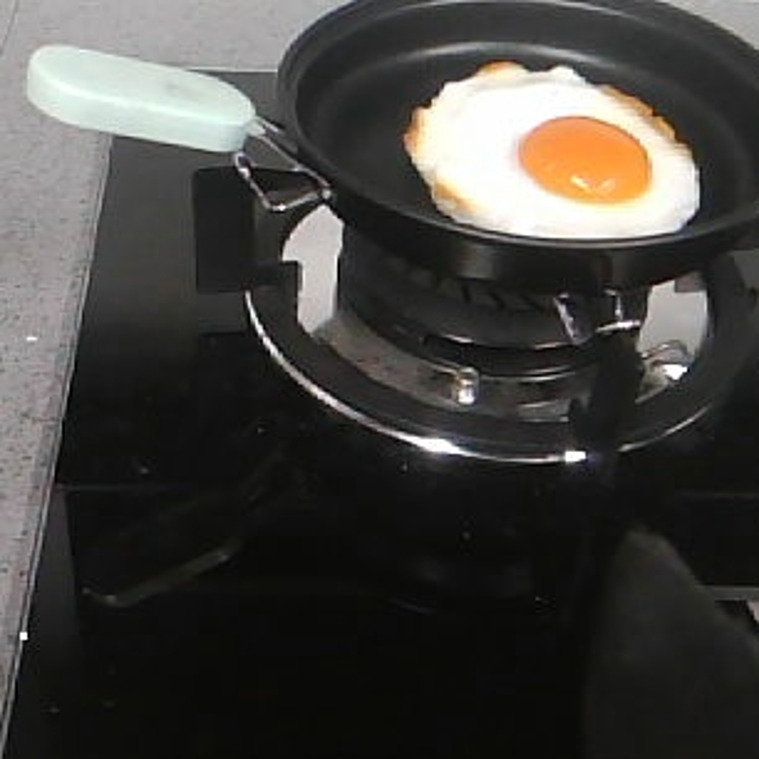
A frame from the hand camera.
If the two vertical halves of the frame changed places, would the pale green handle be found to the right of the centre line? yes
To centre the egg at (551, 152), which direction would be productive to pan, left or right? right
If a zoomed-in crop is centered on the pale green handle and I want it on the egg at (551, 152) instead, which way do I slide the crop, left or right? right
